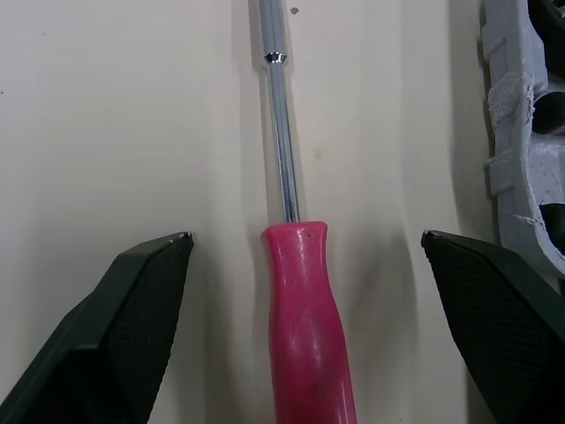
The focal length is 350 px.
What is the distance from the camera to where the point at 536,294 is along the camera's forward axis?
0.062m

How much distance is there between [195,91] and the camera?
0.115 m

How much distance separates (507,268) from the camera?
0.068 m

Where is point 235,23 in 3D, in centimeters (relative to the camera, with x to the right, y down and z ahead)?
(-1.6, -6.6, 12.1)

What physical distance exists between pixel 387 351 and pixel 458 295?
36mm

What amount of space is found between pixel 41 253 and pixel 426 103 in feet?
0.448

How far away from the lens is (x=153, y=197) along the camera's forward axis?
0.108 metres

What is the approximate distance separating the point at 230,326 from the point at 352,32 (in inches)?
4.39

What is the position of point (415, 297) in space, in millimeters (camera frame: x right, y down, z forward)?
(43, 27, 112)

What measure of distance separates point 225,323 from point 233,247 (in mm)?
23

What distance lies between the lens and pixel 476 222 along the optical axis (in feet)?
0.385

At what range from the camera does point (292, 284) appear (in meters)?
0.094

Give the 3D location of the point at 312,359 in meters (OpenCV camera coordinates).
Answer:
(0.008, 0.038, 0.090)

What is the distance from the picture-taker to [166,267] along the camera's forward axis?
0.082 m

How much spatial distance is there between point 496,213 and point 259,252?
8.2 cm

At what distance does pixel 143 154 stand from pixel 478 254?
0.098 m

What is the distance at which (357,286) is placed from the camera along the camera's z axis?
11.1 centimetres

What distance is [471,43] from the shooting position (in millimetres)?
129
